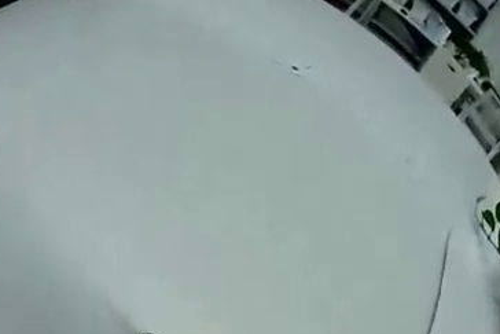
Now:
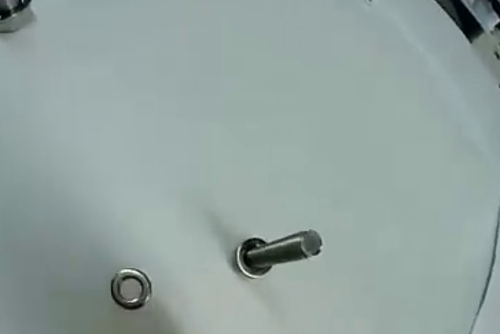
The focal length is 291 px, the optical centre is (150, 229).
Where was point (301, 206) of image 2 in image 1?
[200, 308]
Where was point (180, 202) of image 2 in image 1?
[100, 316]
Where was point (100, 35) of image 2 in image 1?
[40, 170]
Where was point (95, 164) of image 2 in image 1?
[38, 289]
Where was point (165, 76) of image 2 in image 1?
[88, 210]
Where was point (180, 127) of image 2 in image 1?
[99, 255]
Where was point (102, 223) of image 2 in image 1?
[46, 333]
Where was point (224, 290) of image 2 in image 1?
out of view
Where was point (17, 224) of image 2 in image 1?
out of view
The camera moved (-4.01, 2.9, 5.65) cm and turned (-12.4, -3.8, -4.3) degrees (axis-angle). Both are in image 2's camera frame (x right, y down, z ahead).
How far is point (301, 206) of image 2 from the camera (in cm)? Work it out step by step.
Same point in image 1: (200, 308)
Lens distortion: too large to triangulate
Estimated depth ≈ 15.1 cm
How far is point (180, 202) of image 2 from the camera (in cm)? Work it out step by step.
Same point in image 1: (100, 316)
Lens distortion: small
Without the rotation = (100, 316) rotated by (12.4, 3.8, 4.3) degrees = (117, 247)
Parallax in x = 117 - 180 = -63 px
Pixels from centre = 117 - 150 = -33 px
Depth = (focal length · move right - pixels from centre · move ahead) / parallax = (291 · (-4.01) - (-33) · 5.65) / (-63) = (-1166.91 - (-186.45)) / (-63) = -980.46 / (-63) = 15.6 cm
